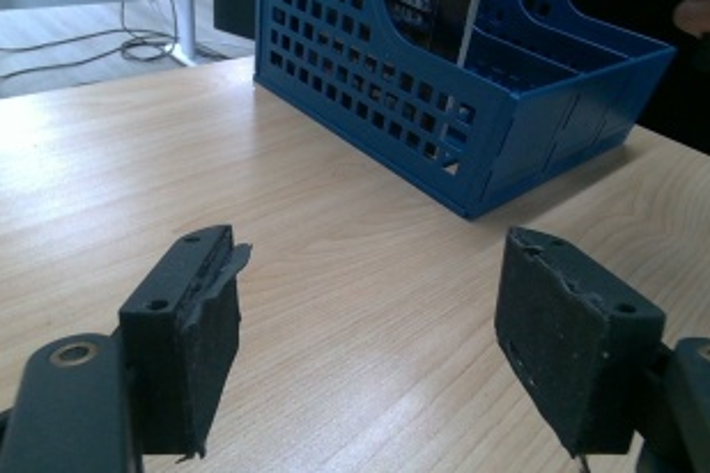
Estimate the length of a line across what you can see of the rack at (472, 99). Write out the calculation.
True size ≈ 29.7 cm
Opposite edges: (295, 106), (642, 106)
Size in the image = 642 − 295 = 347 px
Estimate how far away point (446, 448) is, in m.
0.207
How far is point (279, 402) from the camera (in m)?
0.213
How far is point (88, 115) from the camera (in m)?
0.370
